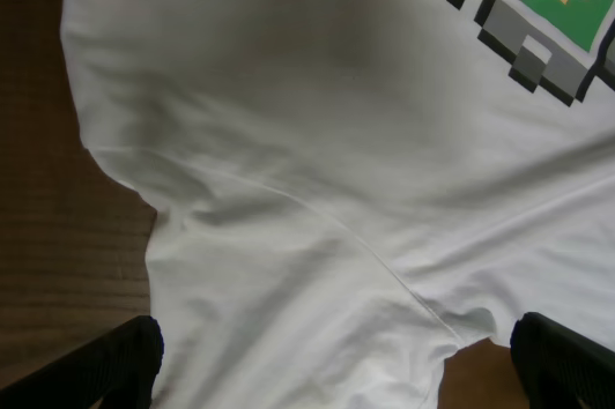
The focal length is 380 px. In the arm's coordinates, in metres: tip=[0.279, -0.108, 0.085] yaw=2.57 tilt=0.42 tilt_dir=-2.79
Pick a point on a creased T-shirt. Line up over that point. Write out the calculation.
Creased T-shirt: at (410, 158)
Where the gripper would land: (287, 246)
Error right in the image ≈ 0.064 m
Error up in the image ≈ 0.042 m
Image right, in the arm's axes = (cos(yaw), sin(yaw)) = (cos(2.57), sin(2.57)) = (-0.841, 0.541)
Image up, in the arm's axes = (-sin(yaw), cos(yaw)) = (-0.541, -0.841)
Move = error right · image right + error up · image up = 0.064 · (-0.841, 0.541) + 0.042 · (-0.541, -0.841) = (-0.077, -0.001) m
Target = tip + move = (0.279, -0.108) + (-0.077, -0.001) = (0.202, -0.109) m
Length of the move = √((-0.077)² + (-0.001)²) = 0.077 m
Lined up before the move (within 0.02 m)? 0.077 ≥ 0.02, so no
